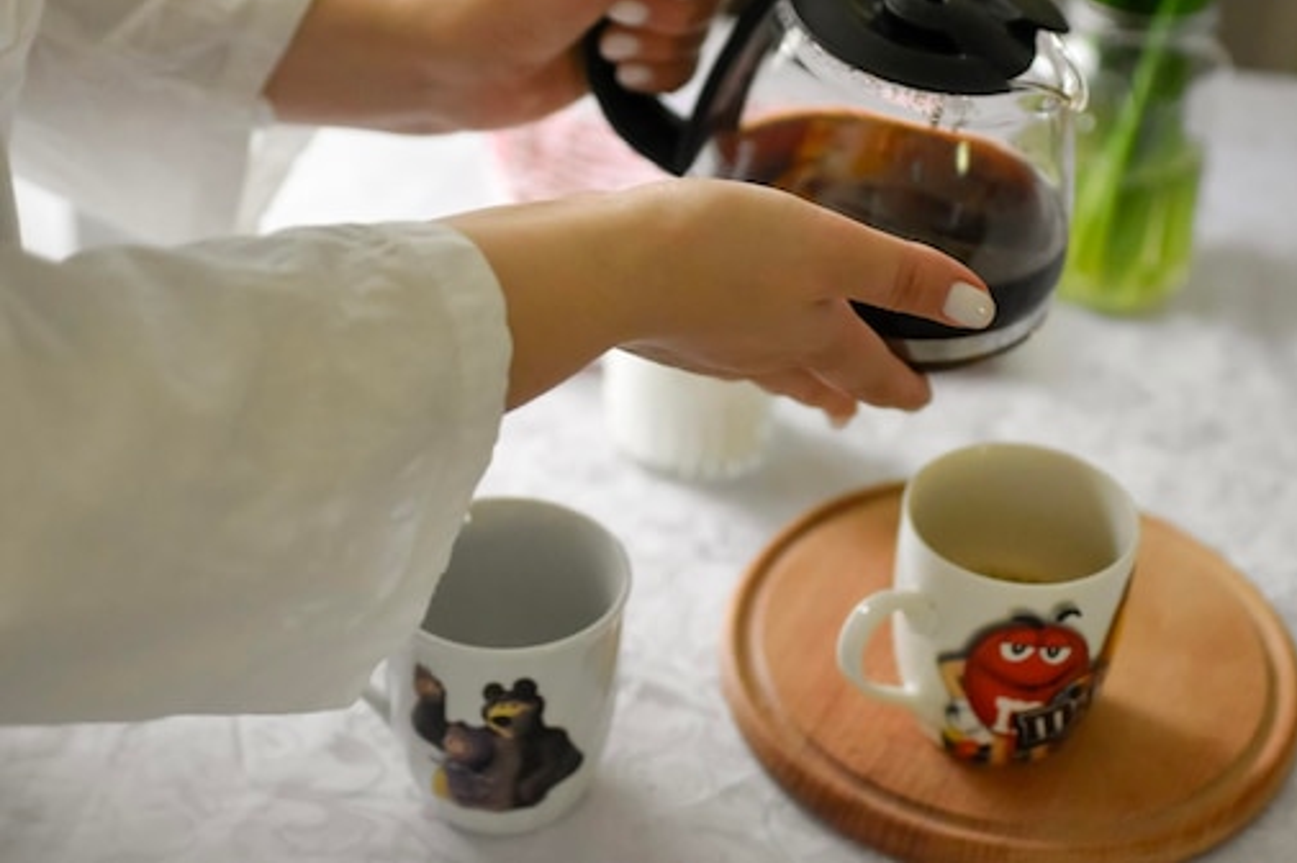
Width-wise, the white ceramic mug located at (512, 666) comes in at seventy-one millimetres.
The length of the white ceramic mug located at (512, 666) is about one hundred fourteen millimetres.
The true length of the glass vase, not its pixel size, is one hundred thirty-nine millimetres.
